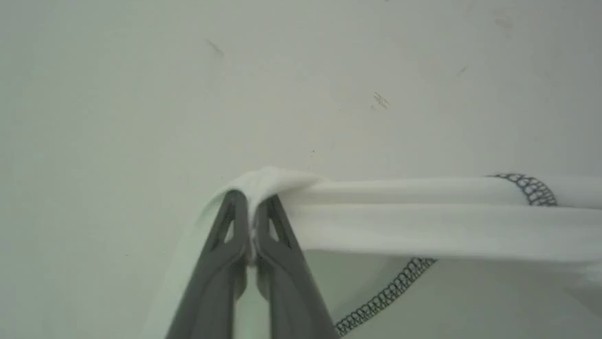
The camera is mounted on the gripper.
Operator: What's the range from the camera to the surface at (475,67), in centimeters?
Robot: Depth: 23.8 centimeters.
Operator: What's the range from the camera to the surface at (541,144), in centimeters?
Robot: Depth: 29.1 centimeters.
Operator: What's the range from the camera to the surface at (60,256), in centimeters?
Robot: Depth: 22.7 centimeters.
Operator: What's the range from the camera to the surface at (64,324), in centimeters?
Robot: Depth: 24.1 centimeters.
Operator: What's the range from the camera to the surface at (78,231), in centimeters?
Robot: Depth: 22.5 centimeters.
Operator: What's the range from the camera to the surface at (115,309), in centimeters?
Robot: Depth: 24.5 centimeters.
